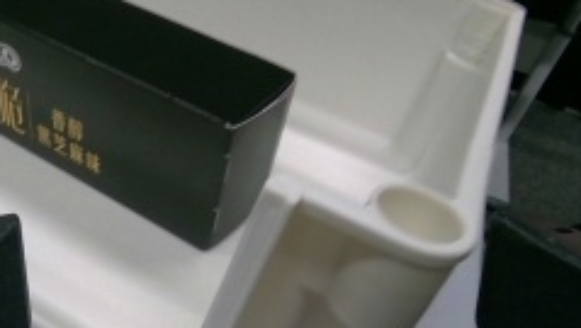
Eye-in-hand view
Camera-to-box at pixel (59, 91) range? (Unit: m) Digits only.
=> 0.177
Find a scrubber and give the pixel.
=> not in the image
At what distance from the camera does pixel (6, 10) appear? (Unit: m) Digits only.
=> 0.178
